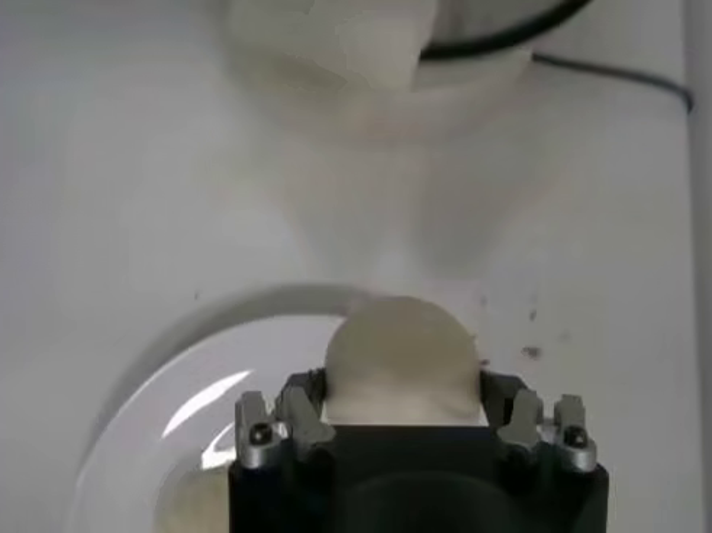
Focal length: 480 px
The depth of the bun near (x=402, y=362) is 21.9 cm.
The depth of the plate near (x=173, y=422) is 35.3 cm.
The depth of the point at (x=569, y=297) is 40.1 cm.
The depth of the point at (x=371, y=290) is 38.9 cm.
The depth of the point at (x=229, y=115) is 39.8 cm.
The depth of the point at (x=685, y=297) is 40.9 cm.
